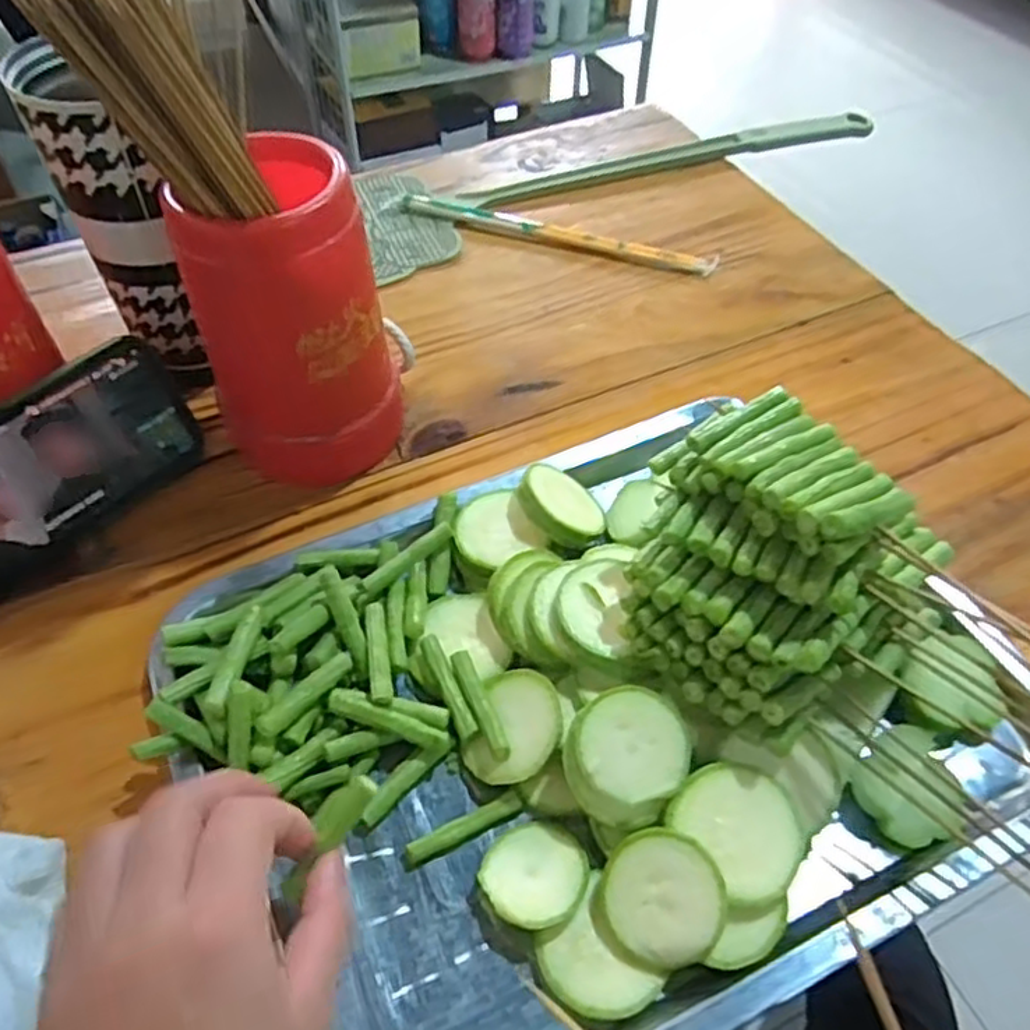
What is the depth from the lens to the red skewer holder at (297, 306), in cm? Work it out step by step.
Edge pixels: (249, 133), (351, 480)
Actual size across the view ≈ 17.9 cm
Size in pixels = √((351 − 249)² + (480 − 133)²) = 362 px
Focal length ≈ 830 px
Distance = focal length × actual size / size in pixels = 830 × 17.9 / 362 = 41.0 cm
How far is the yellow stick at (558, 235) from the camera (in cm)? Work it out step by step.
Edge pixels: (401, 200), (716, 269)
Actual size across the view ≈ 22.8 cm
Size in pixels = √((716 − 401)² + (269 − 200)²) = 322 px
Distance = focal length × actual size / size in pixels = 830 × 22.8 / 322 = 58.8 cm
